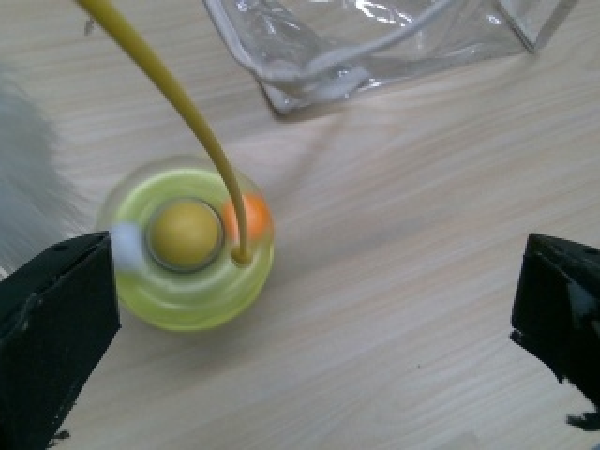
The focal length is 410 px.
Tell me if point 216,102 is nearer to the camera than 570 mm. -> Yes.
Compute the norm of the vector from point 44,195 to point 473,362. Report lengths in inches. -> Roughly 11.2 in.
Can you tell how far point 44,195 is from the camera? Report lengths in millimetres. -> Roughly 237 mm.
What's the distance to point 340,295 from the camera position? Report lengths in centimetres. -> Roughly 25.8 cm.
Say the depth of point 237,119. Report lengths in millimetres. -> Roughly 282 mm.
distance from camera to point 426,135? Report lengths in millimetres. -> Roughly 312 mm.
